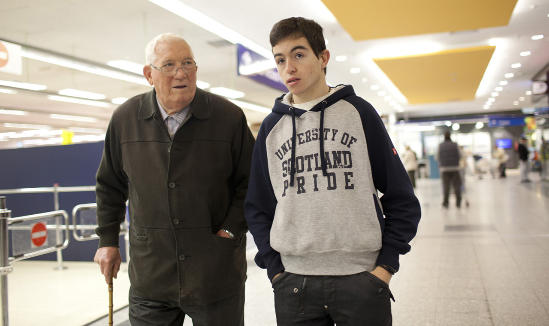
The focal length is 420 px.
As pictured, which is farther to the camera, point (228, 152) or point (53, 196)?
point (53, 196)

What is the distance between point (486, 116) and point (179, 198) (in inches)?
1006

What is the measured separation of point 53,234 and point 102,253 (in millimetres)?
2630

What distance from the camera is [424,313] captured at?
10.5 feet

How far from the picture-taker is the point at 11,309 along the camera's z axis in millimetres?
3936

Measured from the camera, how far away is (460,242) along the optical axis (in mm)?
5586

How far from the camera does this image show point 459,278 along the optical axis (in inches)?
157

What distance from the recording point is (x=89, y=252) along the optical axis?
5.68m

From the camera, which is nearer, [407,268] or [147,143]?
[147,143]

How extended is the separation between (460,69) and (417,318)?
9.80 m

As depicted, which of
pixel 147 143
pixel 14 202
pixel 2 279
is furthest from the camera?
pixel 14 202

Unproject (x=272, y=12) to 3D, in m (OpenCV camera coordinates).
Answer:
(-0.02, -2.50, 6.91)

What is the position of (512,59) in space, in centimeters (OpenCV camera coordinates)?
(641, -278, 1117)

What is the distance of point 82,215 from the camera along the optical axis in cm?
490

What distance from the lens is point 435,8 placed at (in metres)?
6.57

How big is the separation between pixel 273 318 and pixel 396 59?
824cm

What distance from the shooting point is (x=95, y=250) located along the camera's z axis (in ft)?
18.4

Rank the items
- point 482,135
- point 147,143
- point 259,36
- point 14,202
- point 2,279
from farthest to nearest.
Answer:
point 482,135, point 259,36, point 14,202, point 2,279, point 147,143

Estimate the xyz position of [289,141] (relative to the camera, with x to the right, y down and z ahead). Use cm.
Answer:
(5, -7, 135)

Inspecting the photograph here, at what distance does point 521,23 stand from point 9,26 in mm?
9136

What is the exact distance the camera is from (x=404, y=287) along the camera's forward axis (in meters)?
3.88

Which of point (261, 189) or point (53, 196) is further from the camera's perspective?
point (53, 196)

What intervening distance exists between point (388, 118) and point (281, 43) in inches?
903
